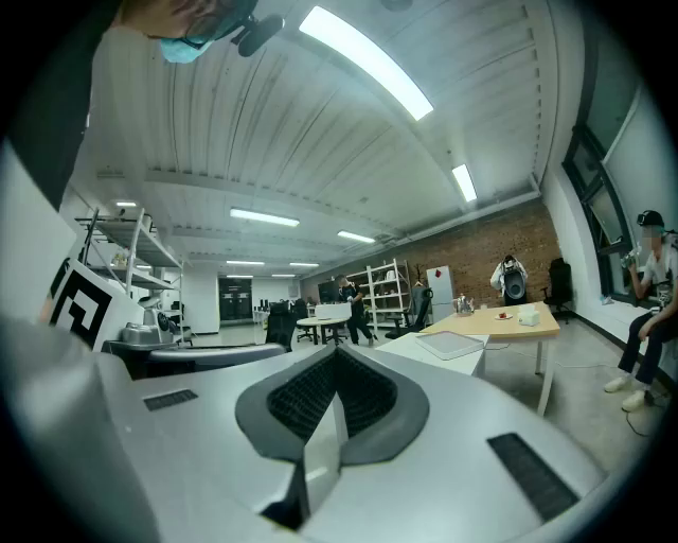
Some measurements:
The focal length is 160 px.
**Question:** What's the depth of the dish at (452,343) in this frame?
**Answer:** 0.75 meters

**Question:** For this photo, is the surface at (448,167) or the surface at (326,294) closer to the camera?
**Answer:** the surface at (448,167)

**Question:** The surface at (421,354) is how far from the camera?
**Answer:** 0.74 meters

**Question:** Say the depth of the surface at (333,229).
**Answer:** 4.11 meters

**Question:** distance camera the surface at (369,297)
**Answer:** 5.13 meters

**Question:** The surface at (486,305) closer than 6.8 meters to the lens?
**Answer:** yes

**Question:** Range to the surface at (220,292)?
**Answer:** 5.93 meters

